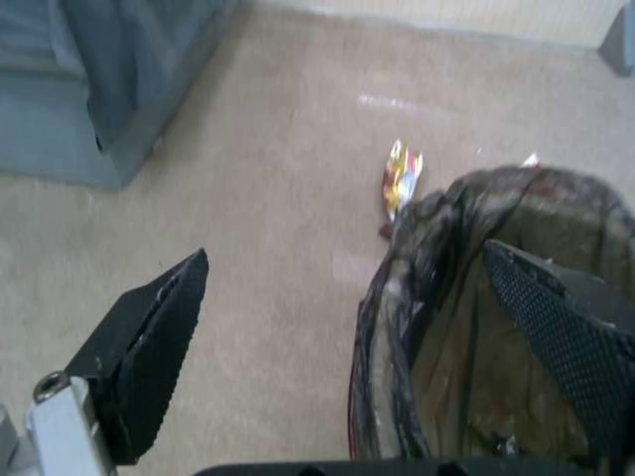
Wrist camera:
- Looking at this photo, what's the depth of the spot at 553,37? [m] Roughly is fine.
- 1.06 m
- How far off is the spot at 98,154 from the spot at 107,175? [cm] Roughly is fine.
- 4 cm
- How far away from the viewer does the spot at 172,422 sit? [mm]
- 379 mm
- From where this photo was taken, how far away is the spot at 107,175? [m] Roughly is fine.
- 0.54 m
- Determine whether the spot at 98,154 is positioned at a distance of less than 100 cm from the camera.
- yes
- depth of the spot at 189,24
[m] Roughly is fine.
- 0.62 m
